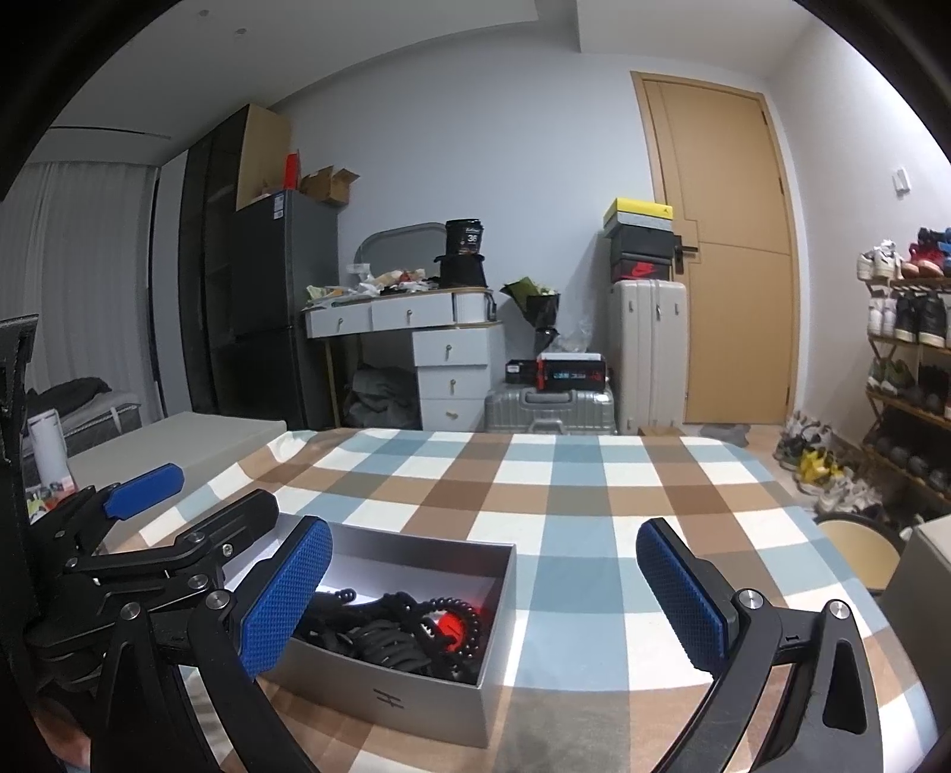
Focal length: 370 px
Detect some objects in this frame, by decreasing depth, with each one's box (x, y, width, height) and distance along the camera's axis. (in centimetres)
- dark gray refrigerator: [206, 191, 133, 239]; 177.5 cm
- cardboard box: [300, 166, 60, 40]; 173.9 cm
- white drawer cabinet: [421, 398, 63, 34]; 162.8 cm
- white drawer cabinet: [306, 303, 65, 35]; 159.1 cm
- white drawer cabinet: [417, 366, 77, 34]; 157.8 cm
- white drawer cabinet: [413, 324, 92, 43]; 151.9 cm
- black bucket: [435, 254, 52, 35]; 151.2 cm
- white drawer cabinet: [369, 293, 85, 38]; 149.6 cm
- black bucket: [445, 219, 38, 37]; 144.3 cm
- cardboard box: [610, 255, 62, 27]; 136.5 cm
- wooden door: [634, 74, 164, 350]; 136.1 cm
- black shoe box: [611, 225, 68, 38]; 132.1 cm
- silver suitcase: [484, 385, 132, 50]; 130.5 cm
- white suitcase: [609, 280, 80, 155]; 129.3 cm
- yellow shoe box: [603, 198, 70, 28]; 125.6 cm
- gray open box: [264, 523, 252, 224]; 21.7 cm

